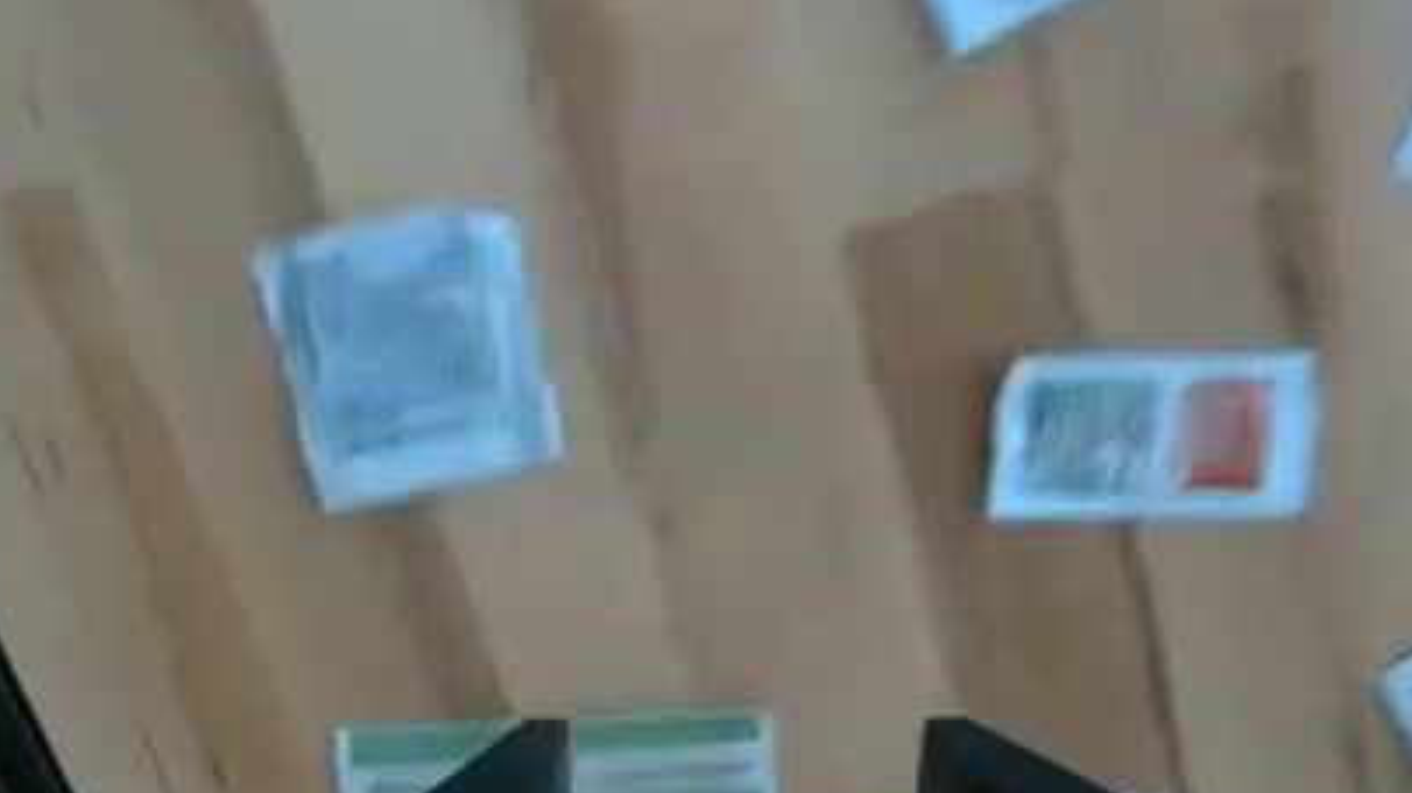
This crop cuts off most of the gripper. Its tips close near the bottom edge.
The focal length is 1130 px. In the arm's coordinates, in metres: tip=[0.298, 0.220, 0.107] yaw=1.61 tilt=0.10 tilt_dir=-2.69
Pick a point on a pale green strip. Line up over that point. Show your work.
Pale green strip: pixel (676, 787)
Spot straight below the gripper: (736, 499)
Error right in the picture ≈ -0.011 m
Error up in the picture ≈ -0.063 m
Picture right, in the arm's axes = (cos(yaw), sin(yaw)) = (cos(1.61), sin(1.61)) = (-0.039, 0.999)
Picture up, in the arm's axes = (-sin(yaw), cos(yaw)) = (-0.999, -0.039)
Move = error right × picture right + error up × picture up = -0.011 × (-0.039, 0.999) + (-0.063) × (-0.999, -0.039) = (0.063, -0.009) m
New position = tip + move = (0.298, 0.220) + (0.063, -0.009) = (0.361, 0.211) m
Distance to move = √(0.063² + (-0.009)²) = 0.064 m
Lined up before moving (within 0.02 m)? 0.064 ≥ 0.02, so no
